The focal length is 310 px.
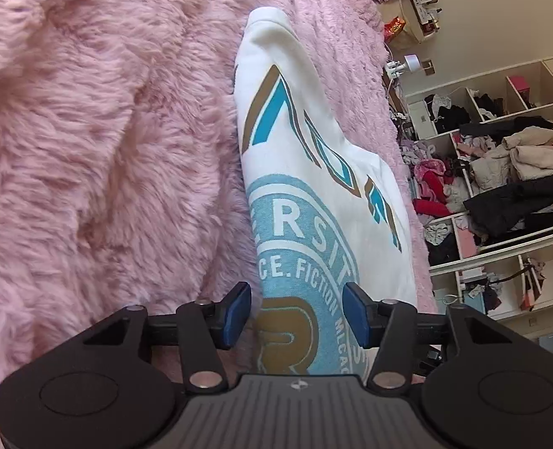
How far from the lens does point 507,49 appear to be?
6.272ft

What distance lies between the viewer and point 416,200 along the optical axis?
212.5 centimetres

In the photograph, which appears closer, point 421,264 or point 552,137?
point 421,264

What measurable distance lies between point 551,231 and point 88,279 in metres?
2.306

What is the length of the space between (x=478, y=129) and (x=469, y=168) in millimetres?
412

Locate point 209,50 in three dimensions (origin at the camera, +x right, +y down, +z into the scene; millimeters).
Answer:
(-40, -99, 159)

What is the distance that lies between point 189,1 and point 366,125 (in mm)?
426

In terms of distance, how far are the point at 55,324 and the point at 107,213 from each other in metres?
0.039

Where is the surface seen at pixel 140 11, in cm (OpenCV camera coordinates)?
(-6.7, -10.0, 11.4)

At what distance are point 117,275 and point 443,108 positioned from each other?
3079 millimetres

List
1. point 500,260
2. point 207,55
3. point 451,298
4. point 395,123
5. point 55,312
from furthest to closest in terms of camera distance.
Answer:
1. point 451,298
2. point 500,260
3. point 395,123
4. point 207,55
5. point 55,312

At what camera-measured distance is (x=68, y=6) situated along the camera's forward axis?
7.9 centimetres

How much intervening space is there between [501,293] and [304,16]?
239.1 cm

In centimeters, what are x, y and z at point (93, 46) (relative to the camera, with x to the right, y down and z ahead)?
(-7.2, -6.7, 9.1)

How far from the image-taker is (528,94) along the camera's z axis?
2062mm

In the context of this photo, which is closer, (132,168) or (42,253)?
(42,253)

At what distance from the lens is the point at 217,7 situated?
177 mm

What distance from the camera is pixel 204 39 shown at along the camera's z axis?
0.157m

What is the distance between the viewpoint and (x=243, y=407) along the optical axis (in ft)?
0.179

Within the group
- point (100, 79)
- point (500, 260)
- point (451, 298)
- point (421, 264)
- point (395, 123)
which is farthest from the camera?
point (451, 298)

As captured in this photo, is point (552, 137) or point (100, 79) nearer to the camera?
point (100, 79)

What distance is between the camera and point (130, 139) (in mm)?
104

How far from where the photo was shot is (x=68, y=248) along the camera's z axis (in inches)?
3.02
